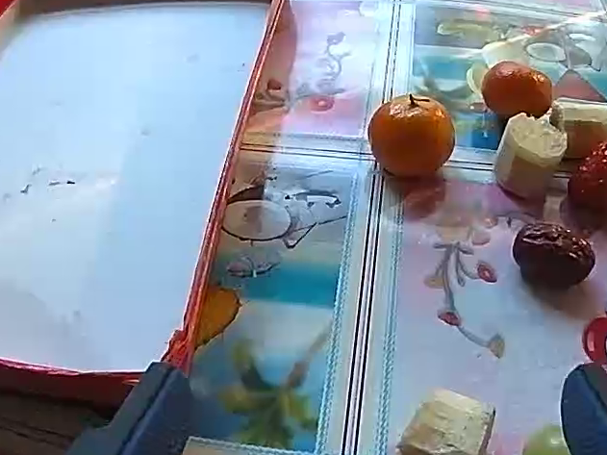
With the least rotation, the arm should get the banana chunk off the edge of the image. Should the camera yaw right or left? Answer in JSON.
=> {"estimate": "left"}
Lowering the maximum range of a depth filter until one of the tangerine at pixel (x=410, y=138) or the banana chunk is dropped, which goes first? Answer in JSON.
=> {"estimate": "the tangerine"}
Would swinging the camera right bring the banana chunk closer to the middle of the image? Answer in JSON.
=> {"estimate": "yes"}
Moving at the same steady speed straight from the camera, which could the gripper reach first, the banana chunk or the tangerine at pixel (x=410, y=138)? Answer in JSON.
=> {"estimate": "the banana chunk"}
